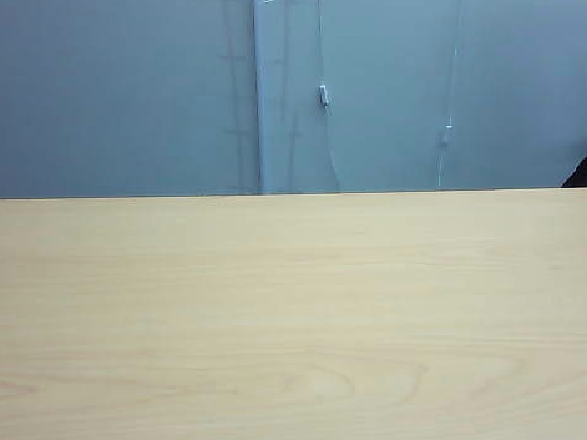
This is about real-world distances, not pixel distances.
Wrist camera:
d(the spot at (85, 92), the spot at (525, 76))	1.49 meters
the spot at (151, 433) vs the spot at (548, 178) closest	the spot at (151, 433)
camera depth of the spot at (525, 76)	1.94 meters
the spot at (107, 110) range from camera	1.97 meters
